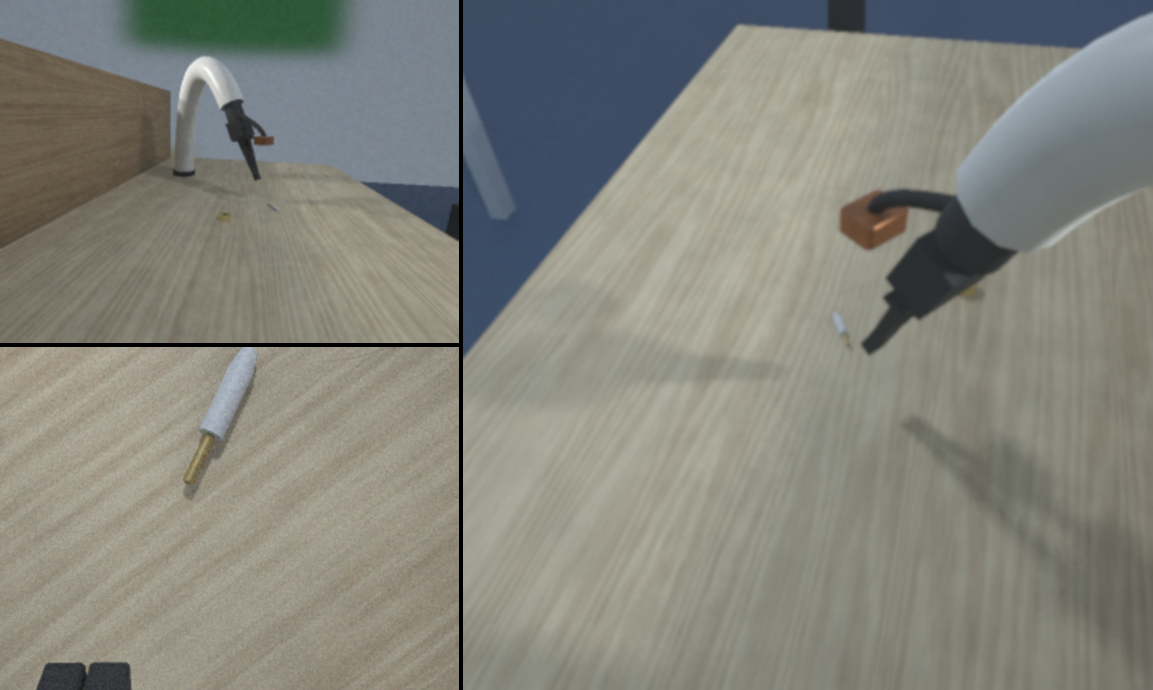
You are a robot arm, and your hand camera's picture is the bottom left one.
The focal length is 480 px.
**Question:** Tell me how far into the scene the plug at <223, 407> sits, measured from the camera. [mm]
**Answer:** The plug at <223, 407> sits about 160 mm away.

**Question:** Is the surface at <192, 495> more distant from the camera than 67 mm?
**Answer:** Yes

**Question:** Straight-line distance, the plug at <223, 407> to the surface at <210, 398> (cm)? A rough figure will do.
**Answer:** About 1 cm apart.

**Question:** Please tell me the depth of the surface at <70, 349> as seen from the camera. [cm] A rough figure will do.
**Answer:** Roughly 17 cm from the viewpoint.

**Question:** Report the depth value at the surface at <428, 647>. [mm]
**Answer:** About 167 mm from the camera.

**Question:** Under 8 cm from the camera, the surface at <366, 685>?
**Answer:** No

